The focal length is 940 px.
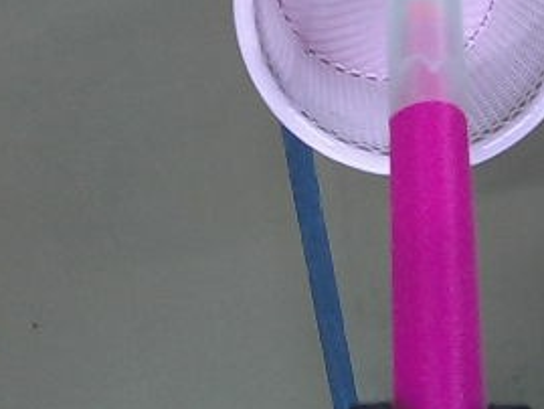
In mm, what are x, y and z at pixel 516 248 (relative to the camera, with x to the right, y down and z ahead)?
(93, 17, 354)

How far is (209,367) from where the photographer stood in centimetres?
37.6

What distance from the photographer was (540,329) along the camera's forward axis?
36.5 centimetres

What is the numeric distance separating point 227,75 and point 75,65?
2.09 inches

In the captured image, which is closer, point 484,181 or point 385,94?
point 385,94

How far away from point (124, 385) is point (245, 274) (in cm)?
6.6

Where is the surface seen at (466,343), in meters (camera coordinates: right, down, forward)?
(0.032, 0.023, 0.153)

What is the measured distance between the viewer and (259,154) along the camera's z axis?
346 millimetres

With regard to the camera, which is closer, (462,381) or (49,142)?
(462,381)

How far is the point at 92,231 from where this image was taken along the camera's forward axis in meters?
0.359

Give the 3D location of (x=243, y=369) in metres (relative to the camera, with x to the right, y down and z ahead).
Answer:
(-0.010, 0.064, 0.375)

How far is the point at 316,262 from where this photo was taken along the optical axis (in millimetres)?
359

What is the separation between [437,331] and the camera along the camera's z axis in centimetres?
15.3

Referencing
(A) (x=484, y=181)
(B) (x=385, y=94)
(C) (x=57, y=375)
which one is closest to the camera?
(B) (x=385, y=94)

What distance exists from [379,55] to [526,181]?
75 millimetres

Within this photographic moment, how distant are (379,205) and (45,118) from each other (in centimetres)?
12.5

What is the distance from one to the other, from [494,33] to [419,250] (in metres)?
0.162

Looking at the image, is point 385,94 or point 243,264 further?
point 243,264

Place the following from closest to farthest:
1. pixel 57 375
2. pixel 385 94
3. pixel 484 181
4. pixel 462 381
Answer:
pixel 462 381 < pixel 385 94 < pixel 484 181 < pixel 57 375

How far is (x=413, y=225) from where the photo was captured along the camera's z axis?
0.164 m

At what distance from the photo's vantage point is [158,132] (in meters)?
0.345

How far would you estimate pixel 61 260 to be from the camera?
1.190 ft

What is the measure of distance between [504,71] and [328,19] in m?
0.075
